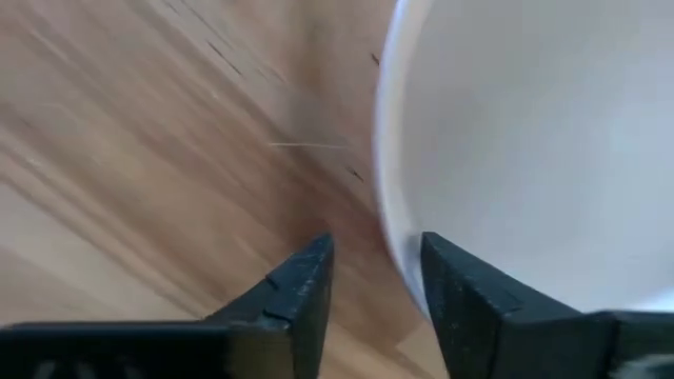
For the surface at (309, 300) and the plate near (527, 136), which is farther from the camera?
The plate near (527, 136)

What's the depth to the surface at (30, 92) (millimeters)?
84 millimeters

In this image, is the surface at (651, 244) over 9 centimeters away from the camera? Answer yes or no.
Yes

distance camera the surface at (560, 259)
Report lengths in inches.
4.8 inches

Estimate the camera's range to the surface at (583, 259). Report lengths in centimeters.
12.3 centimeters

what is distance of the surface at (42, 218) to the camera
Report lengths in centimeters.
9.4 centimeters

